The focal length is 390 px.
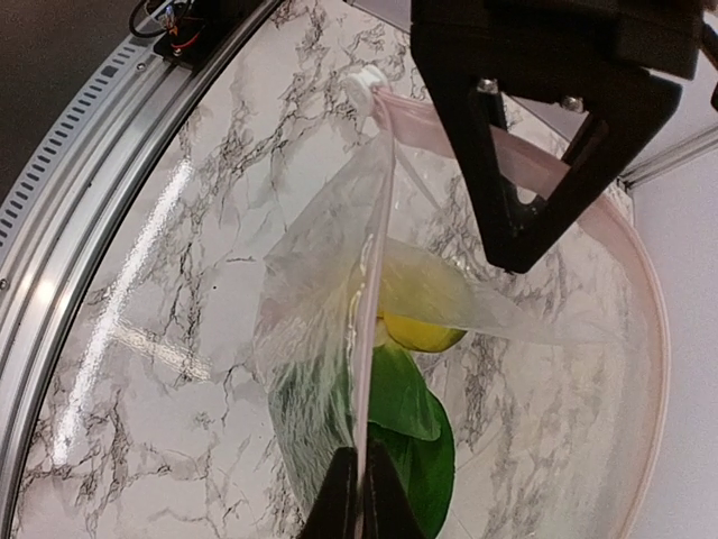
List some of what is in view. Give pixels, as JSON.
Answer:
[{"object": "whitish slider", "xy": [366, 80]}]

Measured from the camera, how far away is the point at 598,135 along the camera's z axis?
0.257 feet

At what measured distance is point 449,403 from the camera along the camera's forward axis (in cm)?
38.4

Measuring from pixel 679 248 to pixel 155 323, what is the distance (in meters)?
0.767

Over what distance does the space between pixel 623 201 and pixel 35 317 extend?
0.885 metres

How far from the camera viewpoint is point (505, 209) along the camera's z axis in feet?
0.361

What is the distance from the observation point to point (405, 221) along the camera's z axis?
1.371 feet

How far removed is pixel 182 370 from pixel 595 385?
20.90 inches

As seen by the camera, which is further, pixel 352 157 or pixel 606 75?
pixel 352 157

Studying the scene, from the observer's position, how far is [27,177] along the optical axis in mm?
292

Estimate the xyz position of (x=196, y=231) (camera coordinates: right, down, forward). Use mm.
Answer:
(-143, -33, 342)

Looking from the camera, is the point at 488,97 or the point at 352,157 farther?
the point at 352,157

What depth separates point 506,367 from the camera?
16.45 inches

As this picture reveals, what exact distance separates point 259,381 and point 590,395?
45.0 centimetres

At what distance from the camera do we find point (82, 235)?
30.4 cm

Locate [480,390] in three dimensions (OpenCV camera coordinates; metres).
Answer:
(0.146, 0.137, 0.400)

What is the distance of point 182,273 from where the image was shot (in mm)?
329
